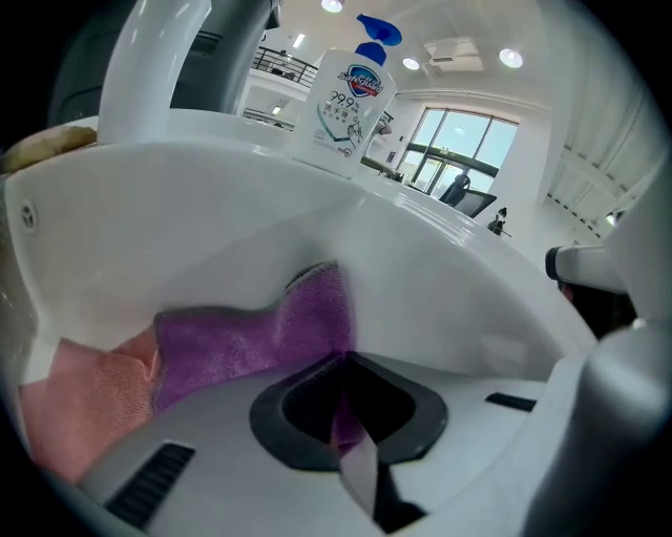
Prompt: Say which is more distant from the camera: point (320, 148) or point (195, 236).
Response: Point (320, 148).

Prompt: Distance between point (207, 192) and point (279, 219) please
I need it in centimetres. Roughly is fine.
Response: 5 centimeters.

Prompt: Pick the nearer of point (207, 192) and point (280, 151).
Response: Point (207, 192).

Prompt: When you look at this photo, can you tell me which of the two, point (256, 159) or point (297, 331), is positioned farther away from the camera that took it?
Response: Point (297, 331).

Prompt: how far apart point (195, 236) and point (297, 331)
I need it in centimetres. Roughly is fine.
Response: 10 centimeters.

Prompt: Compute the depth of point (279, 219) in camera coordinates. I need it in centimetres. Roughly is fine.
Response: 10 centimeters.

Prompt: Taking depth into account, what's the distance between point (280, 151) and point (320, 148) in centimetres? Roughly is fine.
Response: 4 centimeters.

